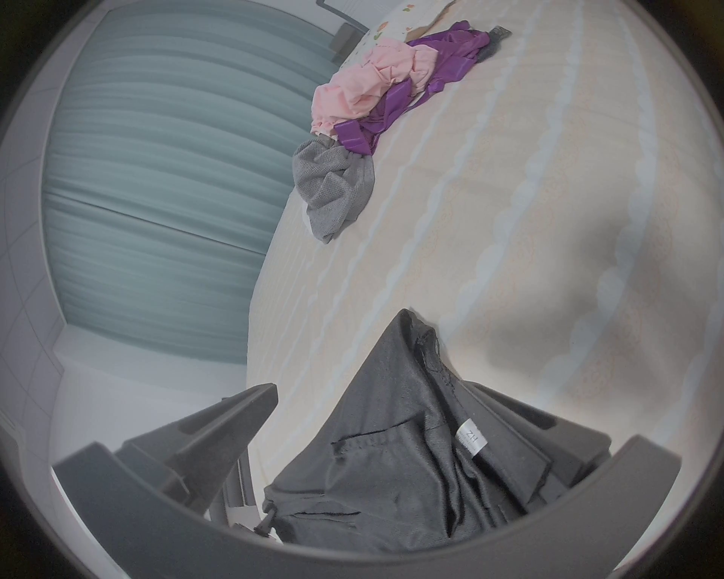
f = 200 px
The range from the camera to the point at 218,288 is 150.1 cm.
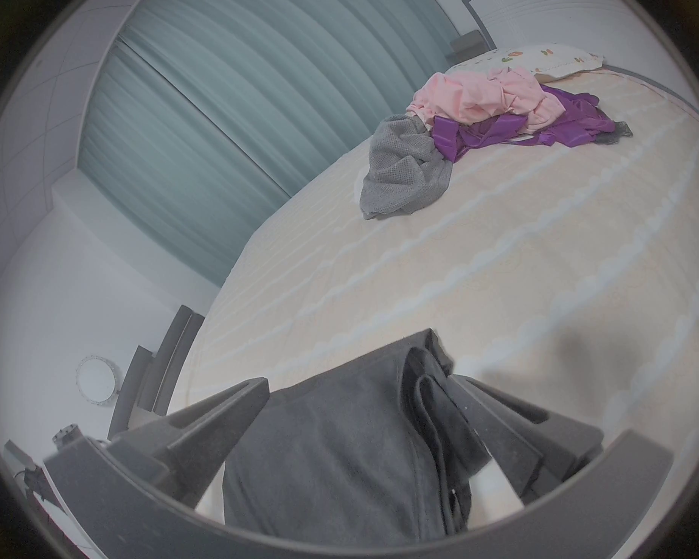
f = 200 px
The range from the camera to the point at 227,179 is 133.6 cm.
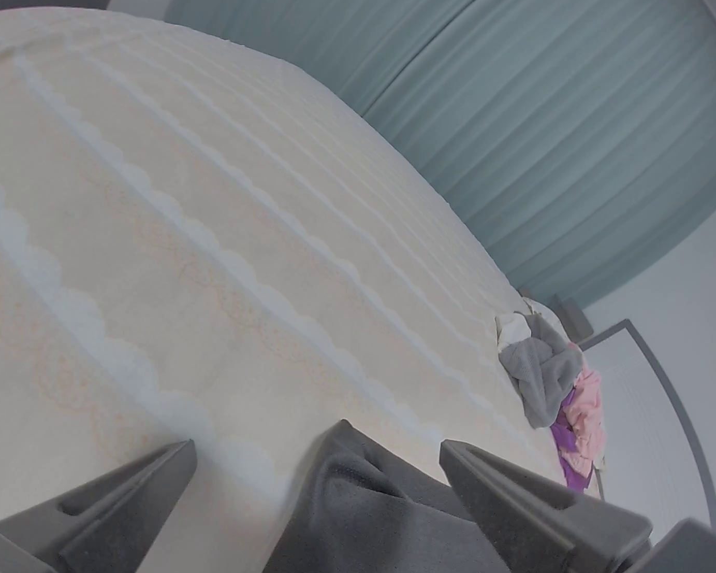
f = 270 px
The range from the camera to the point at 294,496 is 8.7 cm.
